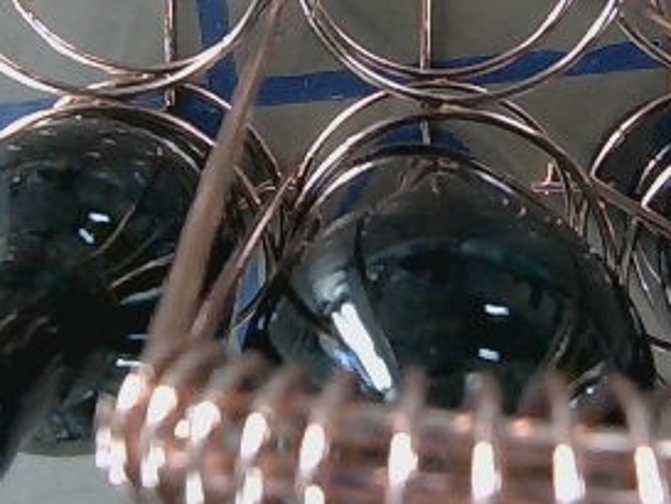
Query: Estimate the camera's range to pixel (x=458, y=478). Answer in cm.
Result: The camera is 7.5 centimetres from pixel (x=458, y=478).
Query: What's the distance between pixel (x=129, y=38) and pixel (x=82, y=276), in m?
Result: ~0.195 metres
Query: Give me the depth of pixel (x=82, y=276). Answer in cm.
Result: 20.9 centimetres or so.
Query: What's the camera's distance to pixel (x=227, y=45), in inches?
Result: About 14.1 inches.
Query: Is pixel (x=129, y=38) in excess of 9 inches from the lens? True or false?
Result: True.
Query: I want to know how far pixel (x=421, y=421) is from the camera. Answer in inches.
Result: Pixel (x=421, y=421) sits about 3.0 inches away.
